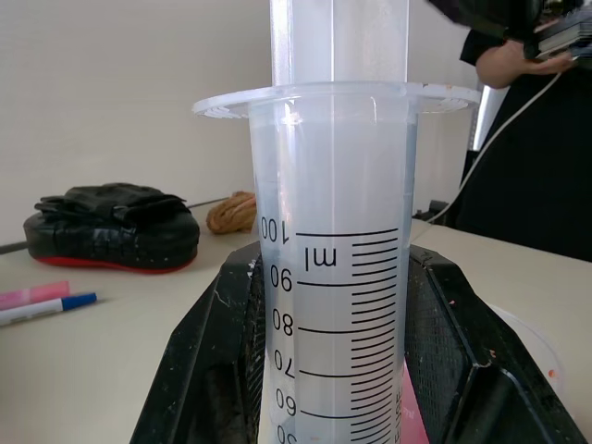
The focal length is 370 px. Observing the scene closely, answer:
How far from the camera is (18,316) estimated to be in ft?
1.12

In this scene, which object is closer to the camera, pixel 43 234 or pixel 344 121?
pixel 344 121

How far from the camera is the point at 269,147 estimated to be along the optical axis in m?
0.08

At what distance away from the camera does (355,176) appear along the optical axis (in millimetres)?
75

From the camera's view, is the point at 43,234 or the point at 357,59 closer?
the point at 357,59

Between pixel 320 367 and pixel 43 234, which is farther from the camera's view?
pixel 43 234

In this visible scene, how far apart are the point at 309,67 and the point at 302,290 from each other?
49 millimetres

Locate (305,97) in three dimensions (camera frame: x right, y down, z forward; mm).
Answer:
(2, -25, 73)

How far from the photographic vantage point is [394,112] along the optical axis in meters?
0.07

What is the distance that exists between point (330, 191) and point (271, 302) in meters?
0.03

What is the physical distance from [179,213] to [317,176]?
0.46 m

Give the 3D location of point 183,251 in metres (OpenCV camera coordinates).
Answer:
(-0.142, 0.037, 0.464)

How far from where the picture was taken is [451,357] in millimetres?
63

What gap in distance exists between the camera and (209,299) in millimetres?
71

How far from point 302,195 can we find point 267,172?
0.40 inches

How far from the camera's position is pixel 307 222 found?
76 mm

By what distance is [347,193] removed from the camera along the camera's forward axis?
7.5cm

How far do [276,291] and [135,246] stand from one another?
1.292 feet

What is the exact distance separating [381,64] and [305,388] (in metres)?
0.07

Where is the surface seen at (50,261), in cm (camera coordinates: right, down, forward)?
(-30.3, 4.9, 44.5)

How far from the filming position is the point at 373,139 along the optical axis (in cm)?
7.4
